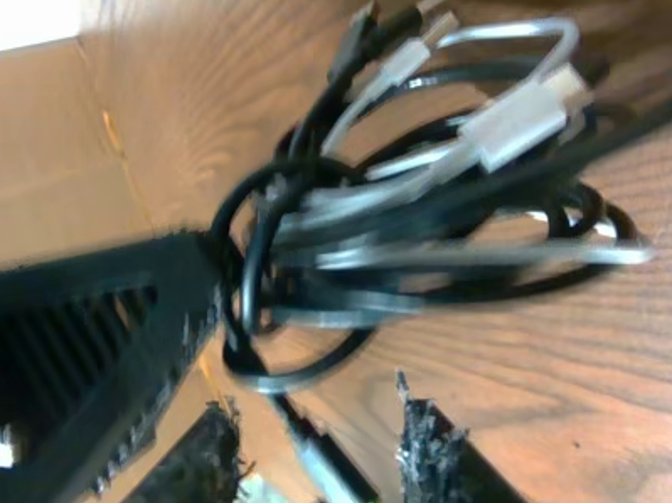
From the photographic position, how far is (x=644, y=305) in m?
0.181

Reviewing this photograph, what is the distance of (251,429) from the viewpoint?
0.820 m

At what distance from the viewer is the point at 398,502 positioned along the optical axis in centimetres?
42.4

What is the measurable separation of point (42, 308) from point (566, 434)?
0.211m

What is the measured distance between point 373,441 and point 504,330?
21.5 cm

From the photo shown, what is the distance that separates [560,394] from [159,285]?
0.589 ft

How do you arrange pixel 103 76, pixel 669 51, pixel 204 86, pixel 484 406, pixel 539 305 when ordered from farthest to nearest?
pixel 103 76, pixel 204 86, pixel 484 406, pixel 539 305, pixel 669 51

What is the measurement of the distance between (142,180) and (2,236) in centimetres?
23.4

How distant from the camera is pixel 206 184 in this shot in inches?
21.82

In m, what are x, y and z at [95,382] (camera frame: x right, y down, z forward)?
(-0.053, 0.029, 0.118)

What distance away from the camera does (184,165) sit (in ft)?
1.970

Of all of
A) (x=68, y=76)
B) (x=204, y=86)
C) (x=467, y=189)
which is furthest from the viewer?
(x=68, y=76)

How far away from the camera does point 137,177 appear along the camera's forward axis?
869 millimetres

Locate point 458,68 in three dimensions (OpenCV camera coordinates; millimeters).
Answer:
(45, -68, 204)

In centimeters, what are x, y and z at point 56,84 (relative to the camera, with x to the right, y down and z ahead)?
(-46.0, -27.4, 87.3)

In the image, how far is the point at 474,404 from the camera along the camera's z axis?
11.28 inches

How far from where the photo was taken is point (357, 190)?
0.123m

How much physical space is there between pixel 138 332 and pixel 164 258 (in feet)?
0.056

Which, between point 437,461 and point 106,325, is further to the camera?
point 106,325

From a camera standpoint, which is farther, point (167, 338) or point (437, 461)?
point (167, 338)

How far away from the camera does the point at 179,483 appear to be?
0.071 m

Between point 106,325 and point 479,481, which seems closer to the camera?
point 479,481

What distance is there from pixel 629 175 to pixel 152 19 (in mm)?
476
